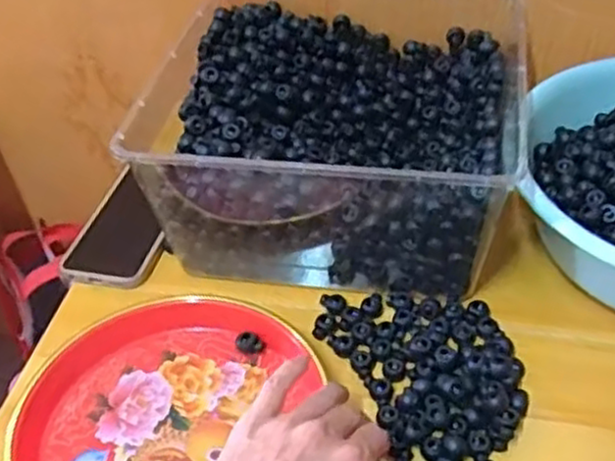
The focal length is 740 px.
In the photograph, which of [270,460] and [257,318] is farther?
[257,318]

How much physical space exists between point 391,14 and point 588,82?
0.187 metres

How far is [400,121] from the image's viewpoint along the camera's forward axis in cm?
68.1

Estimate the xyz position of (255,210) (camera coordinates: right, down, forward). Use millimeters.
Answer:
(-39, -15, 556)

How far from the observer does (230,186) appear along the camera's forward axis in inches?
21.42

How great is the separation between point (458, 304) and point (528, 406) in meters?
0.097

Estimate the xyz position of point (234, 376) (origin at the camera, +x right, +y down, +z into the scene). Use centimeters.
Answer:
(-5.5, 11.0, 54.8)

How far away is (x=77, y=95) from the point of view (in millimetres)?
831

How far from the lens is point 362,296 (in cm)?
58.6

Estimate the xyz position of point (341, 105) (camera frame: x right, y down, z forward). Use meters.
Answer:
(0.031, -0.114, 0.683)

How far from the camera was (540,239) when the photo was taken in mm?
621

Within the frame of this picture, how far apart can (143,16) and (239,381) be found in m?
0.410

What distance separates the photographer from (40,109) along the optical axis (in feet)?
2.888

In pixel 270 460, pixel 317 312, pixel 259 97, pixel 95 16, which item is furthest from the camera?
pixel 95 16

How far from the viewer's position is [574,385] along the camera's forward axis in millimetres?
527

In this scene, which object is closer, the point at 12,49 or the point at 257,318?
the point at 257,318

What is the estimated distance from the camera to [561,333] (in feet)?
1.833

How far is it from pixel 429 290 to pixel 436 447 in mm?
139

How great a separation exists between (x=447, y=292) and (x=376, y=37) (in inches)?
10.50

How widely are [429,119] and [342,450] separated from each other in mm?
363

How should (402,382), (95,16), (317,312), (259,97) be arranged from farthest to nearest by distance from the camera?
(95,16)
(259,97)
(317,312)
(402,382)

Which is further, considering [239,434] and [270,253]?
[270,253]

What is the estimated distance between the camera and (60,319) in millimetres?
609
